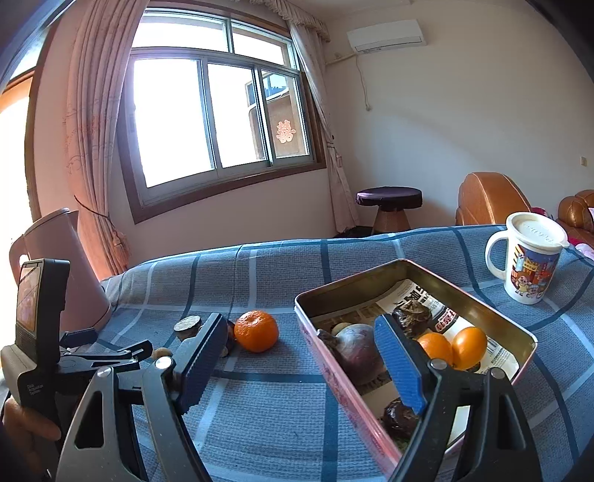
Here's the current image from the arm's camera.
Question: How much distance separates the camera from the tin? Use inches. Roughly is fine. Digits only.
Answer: 10

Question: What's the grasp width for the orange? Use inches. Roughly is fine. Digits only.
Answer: 2

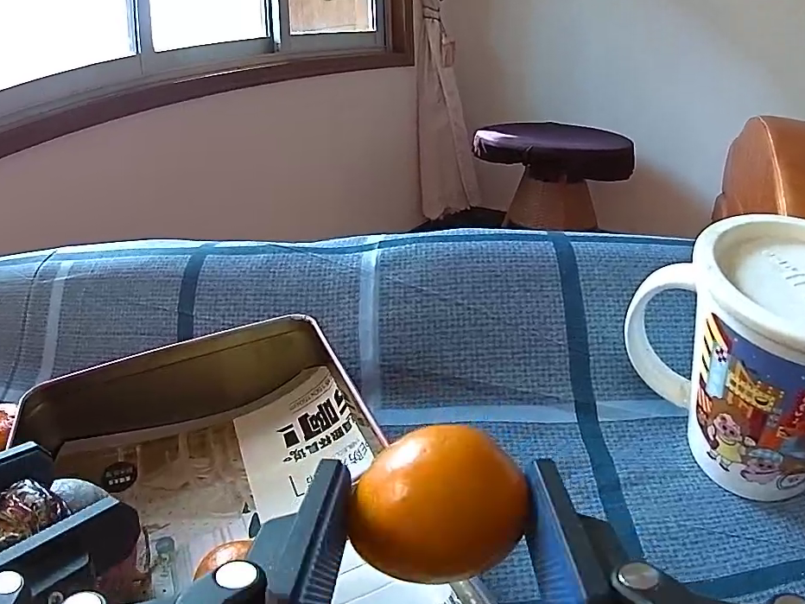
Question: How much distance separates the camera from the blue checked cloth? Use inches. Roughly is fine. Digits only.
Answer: 10

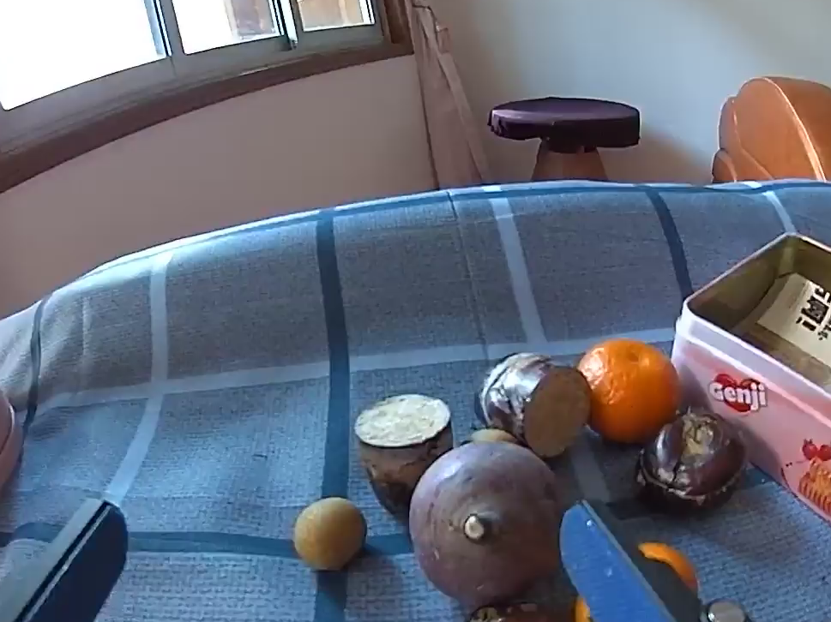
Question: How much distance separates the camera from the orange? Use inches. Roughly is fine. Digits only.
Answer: 7

